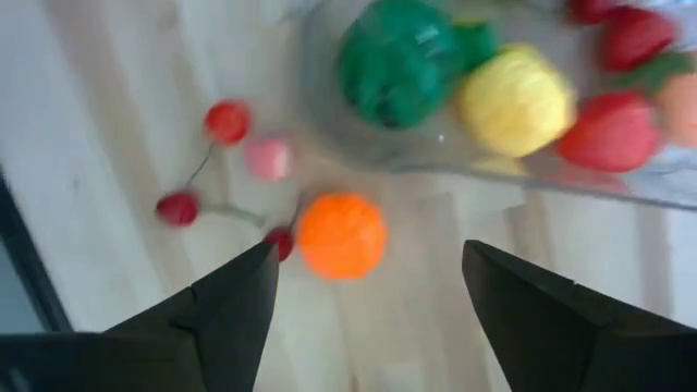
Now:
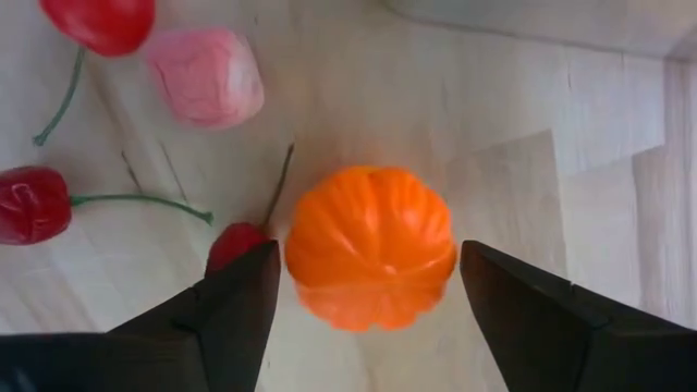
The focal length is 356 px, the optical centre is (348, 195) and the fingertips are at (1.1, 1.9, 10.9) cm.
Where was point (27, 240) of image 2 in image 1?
[177, 225]
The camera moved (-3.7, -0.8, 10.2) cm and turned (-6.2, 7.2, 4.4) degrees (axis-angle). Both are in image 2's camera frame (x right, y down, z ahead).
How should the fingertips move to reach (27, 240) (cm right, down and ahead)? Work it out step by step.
Match in image 1: (177, 225)
Lens distortion: small
Without the rotation = (177, 225) rotated by (6.2, -7.2, -4.4) degrees = (121, 203)
Disparity in x = 121 - 27 = 94 px
Pixels from centre = 121 - 348 = -227 px
Depth = (focal length × move right - pixels from centre × move ahead) / disparity = (356 × (-3.7) - (-227) × 10.2) / 94 = (-1317.2 - (-2315.4)) / 94 = 998.2 / 94 = 10.6 cm
Right of the camera = (x - centre x) × depth / focal length = (27 - 348) × 10.6 / 356 = -9.6 cm
Down from the camera = (y - centre y) × depth / focal length = (240 - 195) × 10.6 / 356 = 1.3 cm
Offset = (right, down, depth) - fingertips = (-9.6, 1.3, 10.6) - (1.1, 1.9, 10.9) = (-10.7, -0.6, -0.3) cm
If I closed now, would that point be between the fingertips? no
